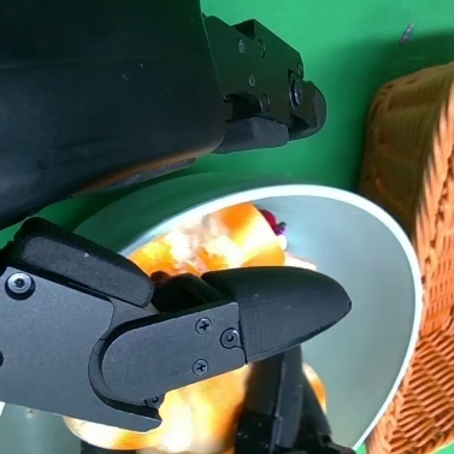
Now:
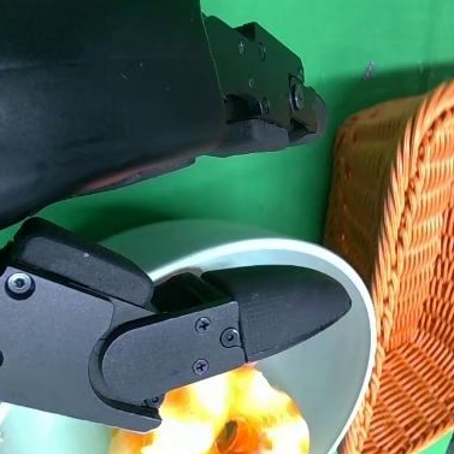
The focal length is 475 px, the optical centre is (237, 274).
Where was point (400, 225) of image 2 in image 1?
[441, 197]
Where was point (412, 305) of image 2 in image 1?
[445, 290]
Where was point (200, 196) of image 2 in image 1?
[224, 167]
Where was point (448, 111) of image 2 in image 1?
out of view
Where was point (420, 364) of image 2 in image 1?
[452, 352]
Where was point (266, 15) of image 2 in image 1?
out of view
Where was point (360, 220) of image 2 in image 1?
[395, 194]
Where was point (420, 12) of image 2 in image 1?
out of view
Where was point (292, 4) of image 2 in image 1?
out of view
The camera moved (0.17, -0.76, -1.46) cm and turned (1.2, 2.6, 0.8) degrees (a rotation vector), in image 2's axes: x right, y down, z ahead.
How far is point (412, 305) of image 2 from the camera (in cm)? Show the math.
In image 1: (445, 290)
Lens distortion: small
Without the rotation = (445, 290) rotated by (-1.2, -2.6, -0.8) degrees = (420, 297)
Parallax in x = 420 − 412 = 8 px, too small to triangulate
Depth ≈ 41.1 cm
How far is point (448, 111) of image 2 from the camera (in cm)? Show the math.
In image 1: out of view, so can't triangulate
Depth ≈ 20.8 cm
